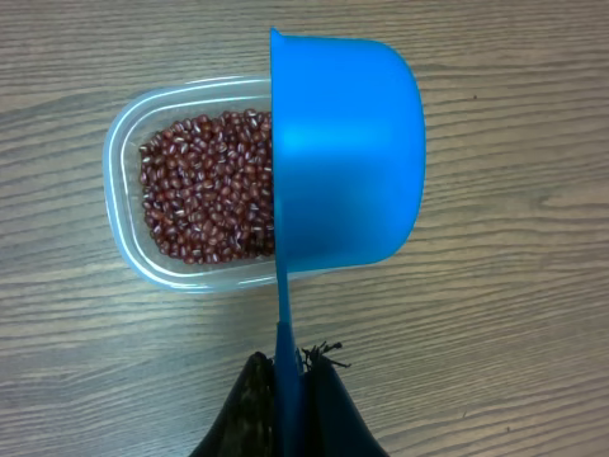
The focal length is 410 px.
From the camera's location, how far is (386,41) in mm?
326

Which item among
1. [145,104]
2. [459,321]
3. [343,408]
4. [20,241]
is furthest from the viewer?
[459,321]

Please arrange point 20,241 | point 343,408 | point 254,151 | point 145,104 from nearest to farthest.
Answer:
point 343,408, point 145,104, point 254,151, point 20,241

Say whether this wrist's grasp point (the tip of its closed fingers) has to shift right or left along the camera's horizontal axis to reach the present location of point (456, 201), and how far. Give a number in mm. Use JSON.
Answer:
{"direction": "right", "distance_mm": 125}

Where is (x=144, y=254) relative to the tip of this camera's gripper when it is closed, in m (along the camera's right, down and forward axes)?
(-0.089, -0.020, 0.135)

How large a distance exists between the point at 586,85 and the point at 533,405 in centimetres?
28.4

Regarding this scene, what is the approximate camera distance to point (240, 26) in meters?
0.303

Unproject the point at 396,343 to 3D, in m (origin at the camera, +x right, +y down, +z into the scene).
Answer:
(0.073, 0.092, 0.329)

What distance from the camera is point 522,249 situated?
1.148ft

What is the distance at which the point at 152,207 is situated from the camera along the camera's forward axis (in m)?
0.250

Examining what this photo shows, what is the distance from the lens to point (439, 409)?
337 millimetres

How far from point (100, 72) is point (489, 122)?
0.304m

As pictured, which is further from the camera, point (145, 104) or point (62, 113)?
point (62, 113)

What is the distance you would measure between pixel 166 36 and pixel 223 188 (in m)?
0.132

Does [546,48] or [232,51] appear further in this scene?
[546,48]

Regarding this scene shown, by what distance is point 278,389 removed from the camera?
0.077m

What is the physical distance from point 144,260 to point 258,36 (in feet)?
0.618

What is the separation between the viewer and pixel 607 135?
1.199ft

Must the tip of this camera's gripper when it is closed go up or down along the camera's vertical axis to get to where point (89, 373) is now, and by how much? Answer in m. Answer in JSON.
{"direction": "down", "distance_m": 0.068}

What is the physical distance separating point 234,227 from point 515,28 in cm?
29.6

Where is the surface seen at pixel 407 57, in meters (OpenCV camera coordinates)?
(0.083, -0.137, 0.329)

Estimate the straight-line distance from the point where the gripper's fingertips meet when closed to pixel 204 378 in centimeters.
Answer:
23.1

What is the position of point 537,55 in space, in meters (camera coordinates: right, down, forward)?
(0.200, -0.149, 0.351)

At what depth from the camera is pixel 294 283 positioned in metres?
0.313

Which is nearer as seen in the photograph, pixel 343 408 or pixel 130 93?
pixel 343 408

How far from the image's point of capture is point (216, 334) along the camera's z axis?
0.992ft

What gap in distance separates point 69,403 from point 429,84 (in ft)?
1.181
